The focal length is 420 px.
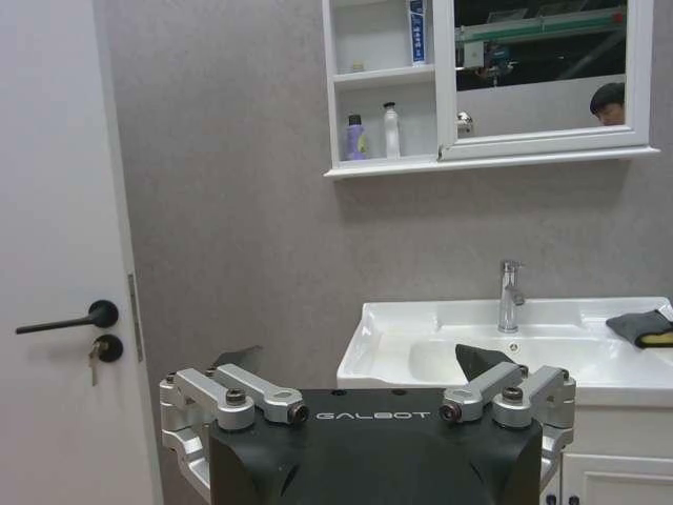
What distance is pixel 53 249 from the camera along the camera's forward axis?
2.372 ft

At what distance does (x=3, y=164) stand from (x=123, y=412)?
48.6cm

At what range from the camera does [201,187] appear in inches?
46.56

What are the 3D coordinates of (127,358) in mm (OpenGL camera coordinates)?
(-386, -184, -756)

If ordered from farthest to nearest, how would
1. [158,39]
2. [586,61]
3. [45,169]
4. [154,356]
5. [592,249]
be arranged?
[154,356] > [158,39] > [592,249] > [586,61] > [45,169]

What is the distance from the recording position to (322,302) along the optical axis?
1174 millimetres

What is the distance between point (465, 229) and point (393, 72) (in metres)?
0.433

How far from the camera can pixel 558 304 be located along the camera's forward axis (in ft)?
3.463

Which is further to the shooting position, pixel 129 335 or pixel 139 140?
pixel 139 140

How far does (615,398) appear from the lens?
664mm

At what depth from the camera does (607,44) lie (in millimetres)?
935

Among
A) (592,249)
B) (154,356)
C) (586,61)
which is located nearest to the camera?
(586,61)

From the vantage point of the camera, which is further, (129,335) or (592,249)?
(592,249)

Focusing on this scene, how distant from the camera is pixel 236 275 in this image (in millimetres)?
1203

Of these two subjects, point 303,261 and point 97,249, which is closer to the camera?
point 97,249

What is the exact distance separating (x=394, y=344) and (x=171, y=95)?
0.914 metres

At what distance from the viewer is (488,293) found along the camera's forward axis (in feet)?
3.616

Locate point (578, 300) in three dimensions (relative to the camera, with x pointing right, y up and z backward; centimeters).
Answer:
(61.3, -10.8, -104.9)

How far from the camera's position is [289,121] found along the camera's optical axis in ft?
3.666

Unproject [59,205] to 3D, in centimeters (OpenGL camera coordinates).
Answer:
(-48.3, 9.1, -71.1)

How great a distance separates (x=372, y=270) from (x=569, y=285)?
0.511 metres

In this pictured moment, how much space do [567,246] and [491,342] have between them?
12.65 inches

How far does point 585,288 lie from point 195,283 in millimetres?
1075
